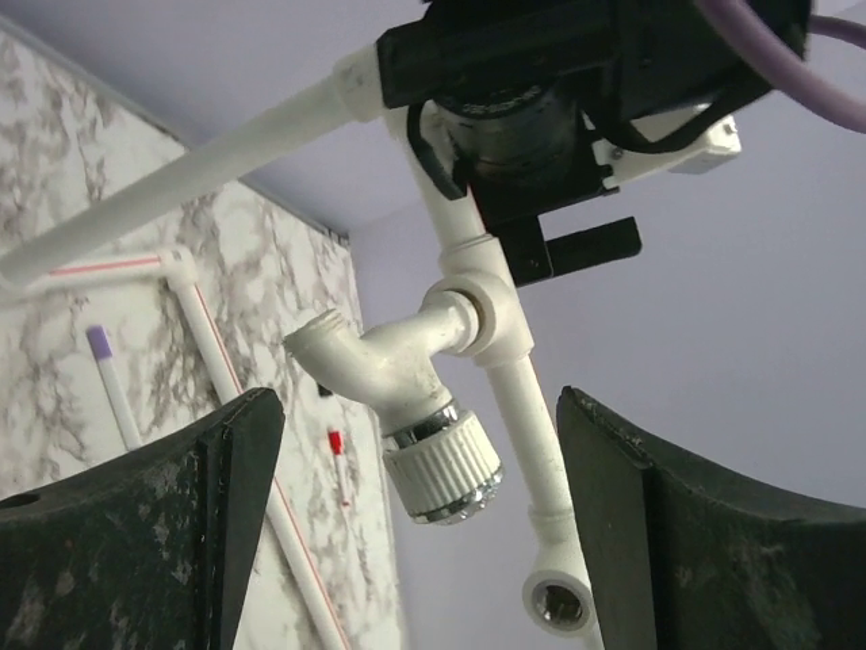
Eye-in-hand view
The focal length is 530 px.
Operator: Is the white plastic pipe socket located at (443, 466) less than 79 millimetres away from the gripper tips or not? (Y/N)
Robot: Y
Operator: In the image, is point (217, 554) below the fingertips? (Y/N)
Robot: Y
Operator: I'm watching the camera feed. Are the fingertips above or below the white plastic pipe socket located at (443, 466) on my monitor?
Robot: above
